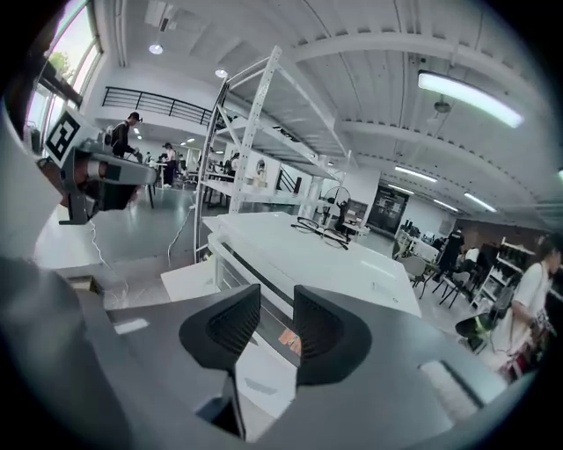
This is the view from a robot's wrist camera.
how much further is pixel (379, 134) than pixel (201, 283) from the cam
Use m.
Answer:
1.68 meters
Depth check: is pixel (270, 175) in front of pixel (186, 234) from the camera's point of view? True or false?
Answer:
False
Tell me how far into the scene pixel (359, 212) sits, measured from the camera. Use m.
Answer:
4.71 meters
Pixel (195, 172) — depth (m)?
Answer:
5.18 meters
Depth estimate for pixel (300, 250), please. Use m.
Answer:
0.23 meters
